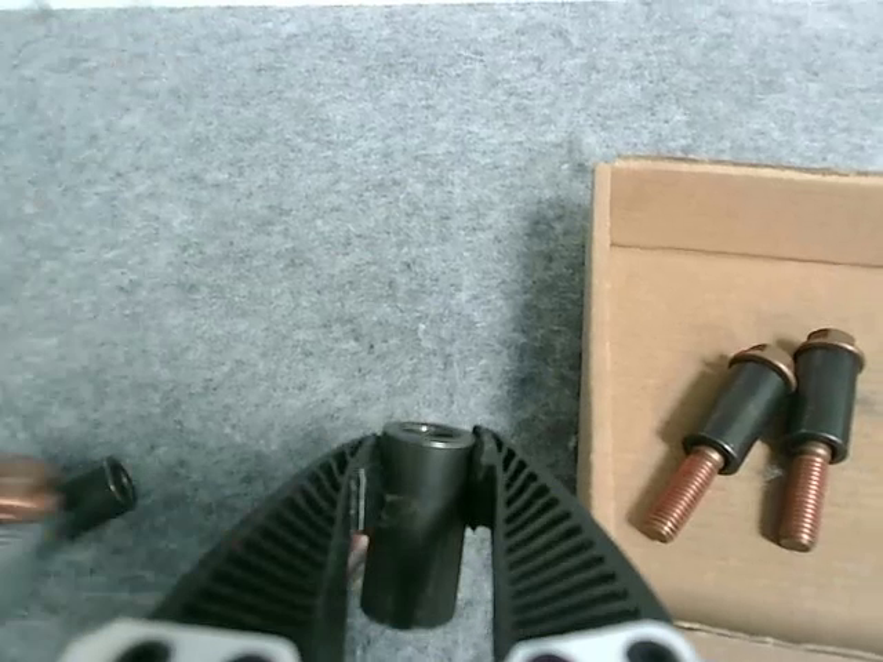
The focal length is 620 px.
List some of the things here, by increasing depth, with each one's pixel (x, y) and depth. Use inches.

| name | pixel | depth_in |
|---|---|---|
| copper bolt | [28, 486] | 5.5 |
| copper bolt | [685, 490] | 7.0 |
| copper bolt | [806, 483] | 7.1 |
| copper bolt | [829, 337] | 8.0 |
| cardboard box | [691, 265] | 9.5 |

